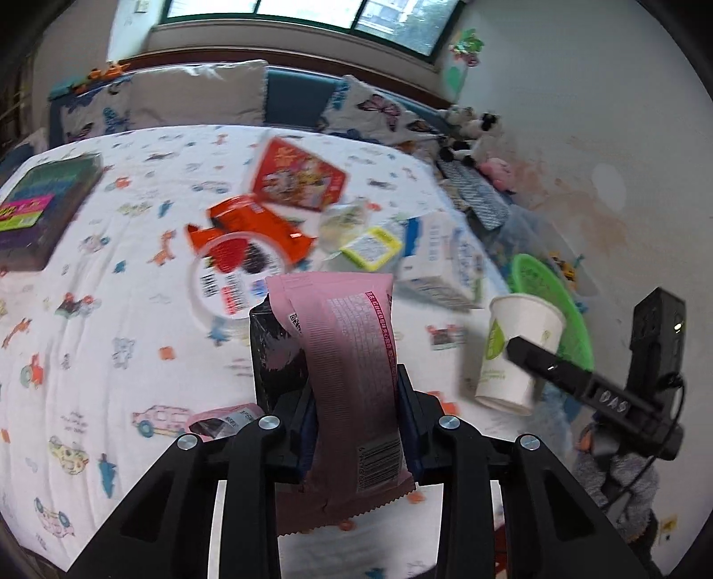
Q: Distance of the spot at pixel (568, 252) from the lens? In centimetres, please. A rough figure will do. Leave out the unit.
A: 87
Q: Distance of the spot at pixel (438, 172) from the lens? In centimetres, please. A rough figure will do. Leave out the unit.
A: 115
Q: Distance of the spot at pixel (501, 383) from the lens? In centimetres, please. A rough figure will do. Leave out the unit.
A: 18
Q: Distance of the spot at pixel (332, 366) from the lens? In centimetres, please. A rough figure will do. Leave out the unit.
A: 10
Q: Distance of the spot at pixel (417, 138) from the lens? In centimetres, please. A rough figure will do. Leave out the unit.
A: 110
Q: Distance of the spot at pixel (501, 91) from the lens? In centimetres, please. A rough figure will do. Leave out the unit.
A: 101
